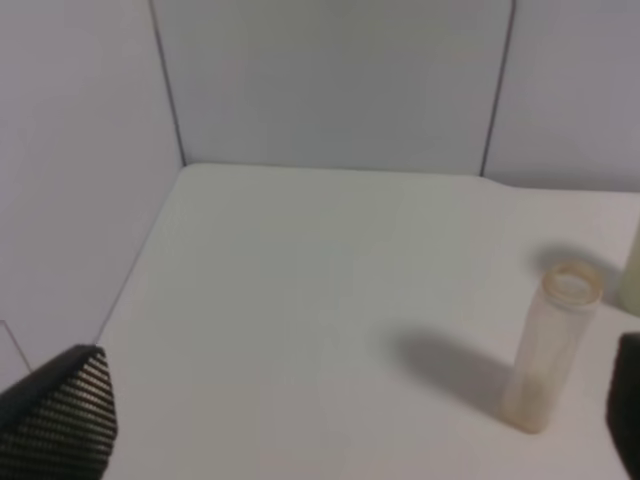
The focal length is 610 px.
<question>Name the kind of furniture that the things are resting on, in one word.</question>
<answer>Table</answer>
<question>Between the surface at x=215, y=339 and the surface at x=254, y=130, how much farther out is the latter (metres)? Roughly is fine.</question>
<answer>0.22 meters.</answer>
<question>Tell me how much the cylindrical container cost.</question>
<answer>I can't tell its price from the photo.</answer>
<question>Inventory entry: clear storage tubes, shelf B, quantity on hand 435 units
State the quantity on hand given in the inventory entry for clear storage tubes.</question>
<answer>435 units</answer>
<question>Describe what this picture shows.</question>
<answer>A pale, translucent cylindrical container stands on a white surface with grey panels behind it, part of another object is at the right edge, and dark gripper fingers show at the lower corners.</answer>
<question>From where this photo was taken, how far away is the surface at x=87, y=269 (metres)? Roughly is fine.</question>
<answer>0.57 meters.</answer>
